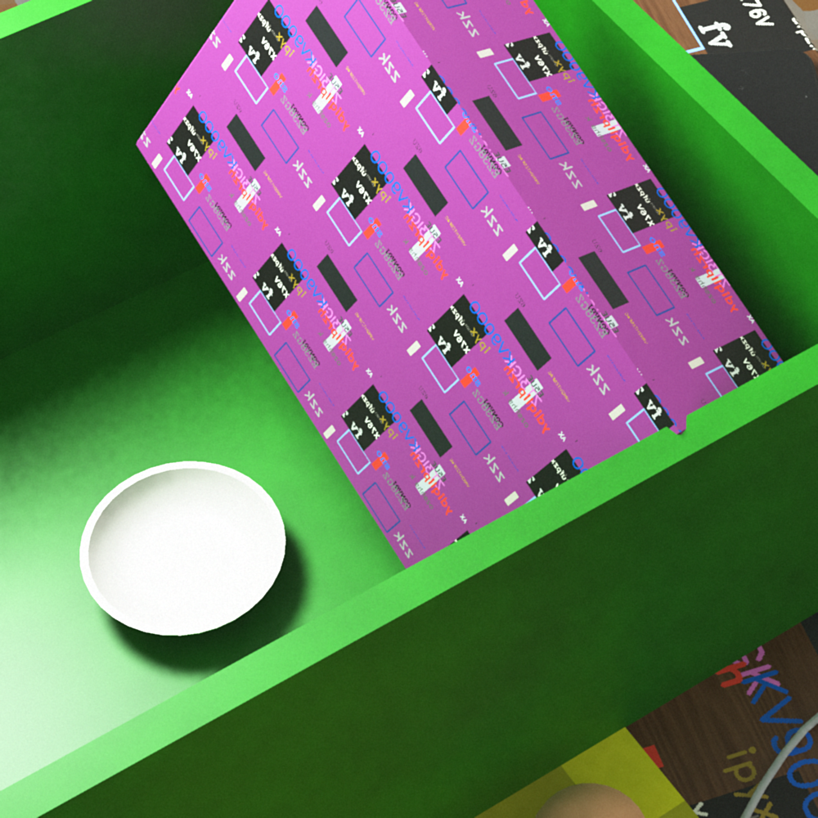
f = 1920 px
which one is more distant the box at [445, 250] or the bowl at [182, 548] the bowl
The spot at [77, 234] or the spot at [479, 723]: which one is farther away from the camera? the spot at [77, 234]
Tell me the distance from the camera to the spot at [755, 407]. I need it in cm. Roughly is fine. 60 centimetres
What's the depth of the spot at [456, 338] in this frame in cm? Roughly is fine. 65 centimetres
